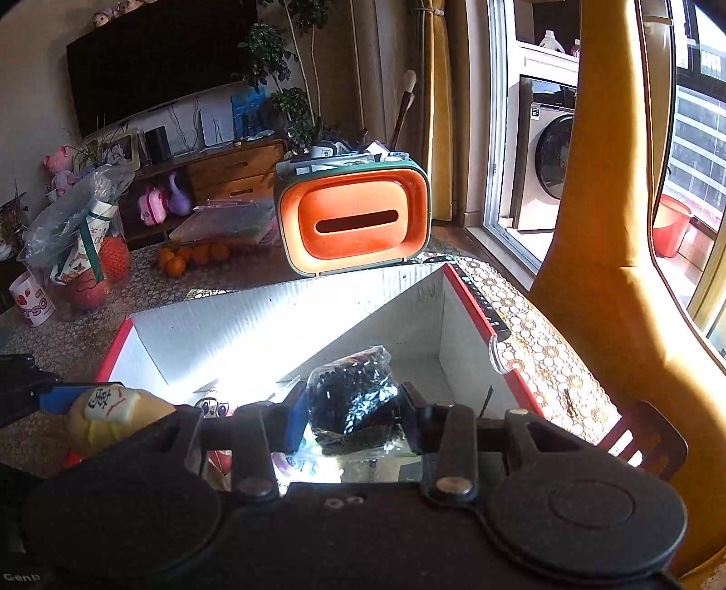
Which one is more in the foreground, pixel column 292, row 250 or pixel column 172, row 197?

pixel column 292, row 250

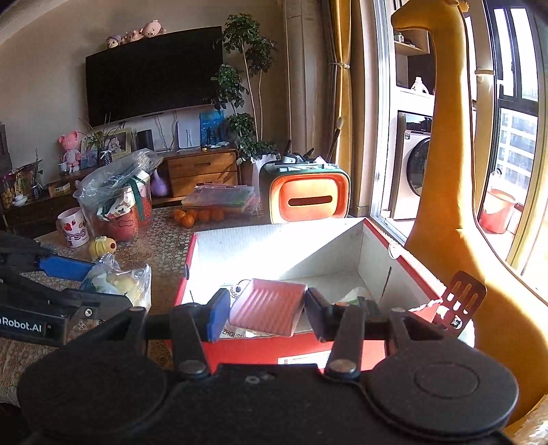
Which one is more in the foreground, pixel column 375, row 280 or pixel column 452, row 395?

pixel column 452, row 395

